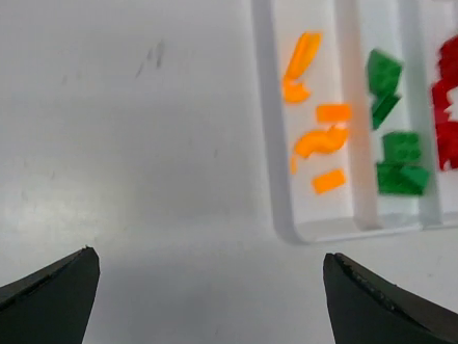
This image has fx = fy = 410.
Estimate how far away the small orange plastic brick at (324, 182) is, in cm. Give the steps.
Real span ≈ 3.4 cm
Edges: (313, 187), (344, 175)
Span in pixels = √((344 - 313)² + (187 - 175)²) = 33 px
Depth = focal length · real span / span in pixels = 410 · 3.4 / 33 = 42.2 cm
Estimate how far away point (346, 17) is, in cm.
40.8
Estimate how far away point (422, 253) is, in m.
0.436
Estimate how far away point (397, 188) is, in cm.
41.4
